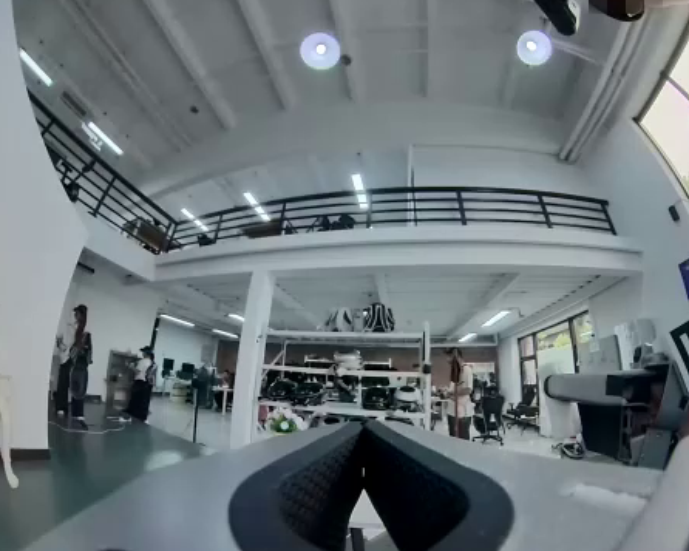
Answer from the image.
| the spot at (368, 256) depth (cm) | 274.9 |
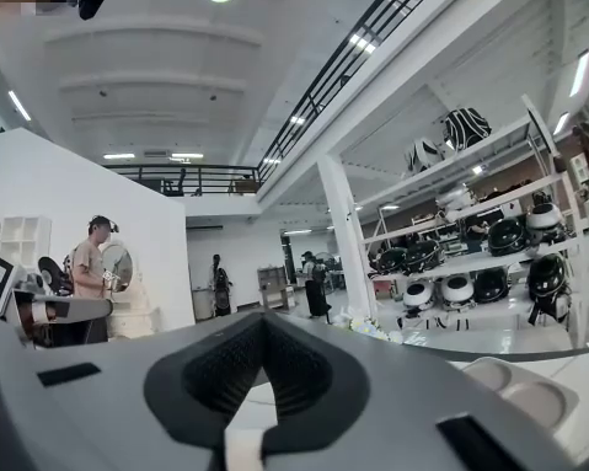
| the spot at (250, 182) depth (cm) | 473.6 |
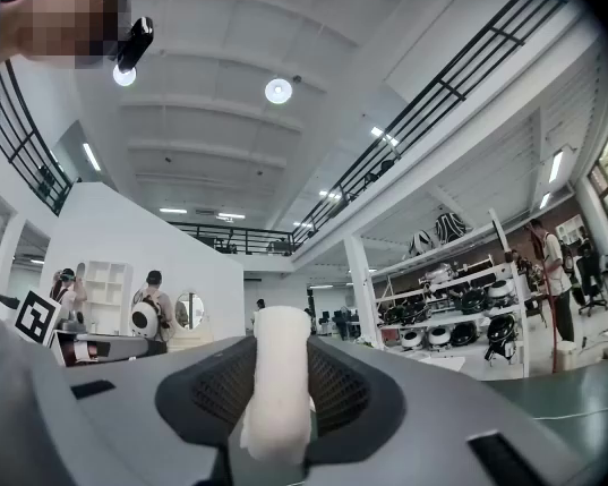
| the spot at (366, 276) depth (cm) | 281.4 |
